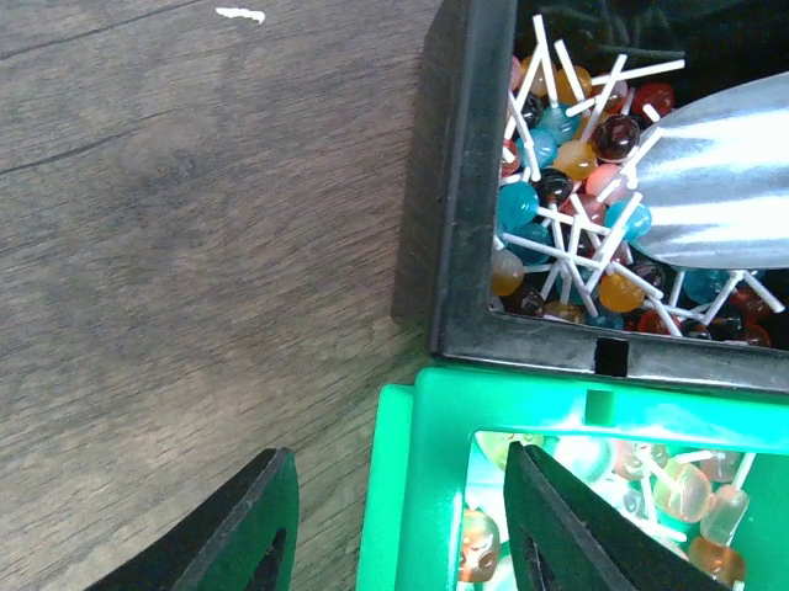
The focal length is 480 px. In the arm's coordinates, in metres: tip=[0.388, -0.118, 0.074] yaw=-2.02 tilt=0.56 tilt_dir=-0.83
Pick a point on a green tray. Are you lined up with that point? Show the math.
Green tray: at (432, 418)
Spot straight below the gripper: (402, 475)
Gap right in the image ≈ 0.002 m
Gap up in the image ≈ 0.013 m
Image right, in the arm's axes = (cos(yaw), sin(yaw)) = (cos(-2.02), sin(-2.02)) = (-0.434, -0.901)
Image up, in the arm's axes = (-sin(yaw), cos(yaw)) = (0.901, -0.434)
Move = gap right × image right + gap up × image up = 0.002 × (-0.434, -0.901) + 0.013 × (0.901, -0.434) = (0.011, -0.007) m
New position = tip + move = (0.388, -0.118) + (0.011, -0.007) = (0.399, -0.125) m
Length of the move = √(0.011² + (-0.007)²) = 0.013 m
Lined up (within 0.02 m)? 0.013 < 0.02, so yes
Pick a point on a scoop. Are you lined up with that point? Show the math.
Scoop: at (713, 179)
Spot straight below the gripper: (402, 475)
Gap right in the image ≈ 0.112 m
Gap up in the image ≈ 0.077 m
Image right, in the arm's axes = (cos(yaw), sin(yaw)) = (cos(-2.02), sin(-2.02)) = (-0.434, -0.901)
Image up, in the arm's axes = (-sin(yaw), cos(yaw)) = (0.901, -0.434)
Move = gap right × image right + gap up × image up = 0.112 × (-0.434, -0.901) + 0.077 × (0.901, -0.434) = (0.021, -0.134) m
New position = tip + move = (0.388, -0.118) + (0.021, -0.134) = (0.409, -0.252) m
Length of the move = √(0.021² + (-0.134)²) = 0.136 m
Lined up (within 0.02 m)? 0.136 ≥ 0.02, so no
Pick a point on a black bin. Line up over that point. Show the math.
Black bin: at (732, 42)
Spot straight below the gripper: (402, 475)
Gap right in the image ≈ 0.136 m
Gap up in the image ≈ 0.134 m
Image right, in the arm's axes = (cos(yaw), sin(yaw)) = (cos(-2.02), sin(-2.02)) = (-0.434, -0.901)
Image up, in the arm's axes = (-sin(yaw), cos(yaw)) = (0.901, -0.434)
Move = gap right × image right + gap up × image up = 0.136 × (-0.434, -0.901) + 0.134 × (0.901, -0.434) = (0.062, -0.181) m
New position = tip + move = (0.388, -0.118) + (0.062, -0.181) = (0.450, -0.299) m
Length of the move = √(0.062² + (-0.181)²) = 0.191 m
Lined up before moving (within 0.02 m)? 0.191 ≥ 0.02, so no
